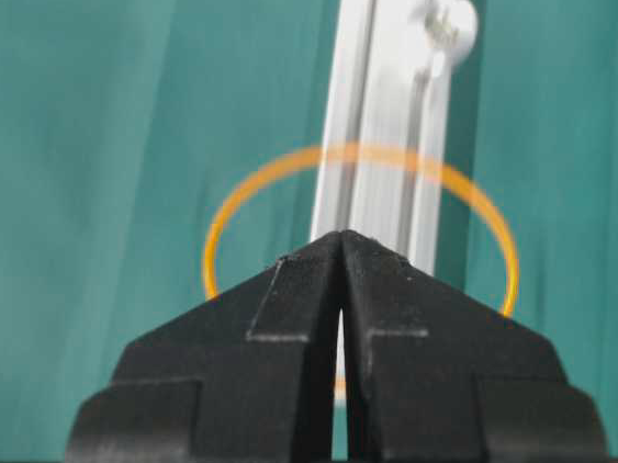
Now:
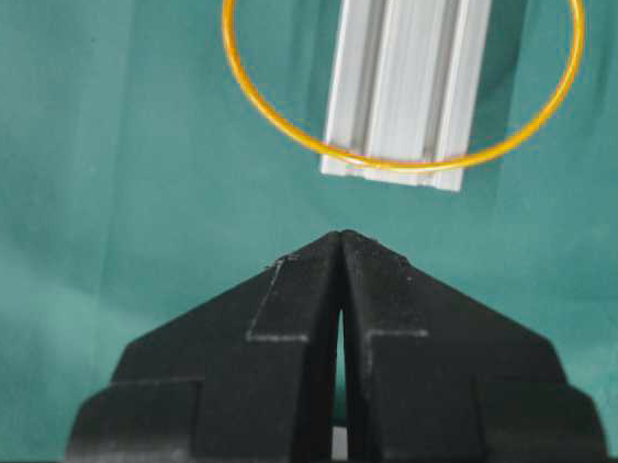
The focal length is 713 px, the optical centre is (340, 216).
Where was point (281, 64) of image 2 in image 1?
hidden
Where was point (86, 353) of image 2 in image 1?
out of view
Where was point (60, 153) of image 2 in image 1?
[42, 390]
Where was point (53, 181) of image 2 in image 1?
[31, 419]
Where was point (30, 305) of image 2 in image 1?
out of view
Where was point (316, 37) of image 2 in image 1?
hidden
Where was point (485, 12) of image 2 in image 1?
[431, 252]
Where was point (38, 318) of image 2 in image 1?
out of view
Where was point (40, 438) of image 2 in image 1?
out of view
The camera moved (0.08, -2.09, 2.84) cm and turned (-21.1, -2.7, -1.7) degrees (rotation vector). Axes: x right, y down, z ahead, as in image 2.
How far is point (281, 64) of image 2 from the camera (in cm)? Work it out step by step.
Match in image 1: hidden, so can't triangulate
Depth ≈ 32.1 cm
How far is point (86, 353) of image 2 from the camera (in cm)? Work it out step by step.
Match in image 1: out of view, so can't triangulate
Depth ≈ 34.7 cm
